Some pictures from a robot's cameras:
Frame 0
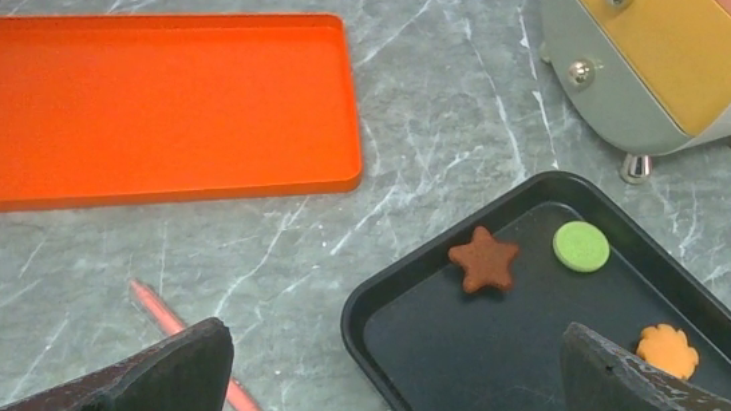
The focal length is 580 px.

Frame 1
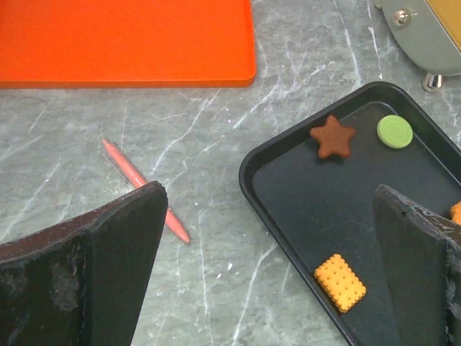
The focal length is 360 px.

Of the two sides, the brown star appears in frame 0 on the right.
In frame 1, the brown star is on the right.
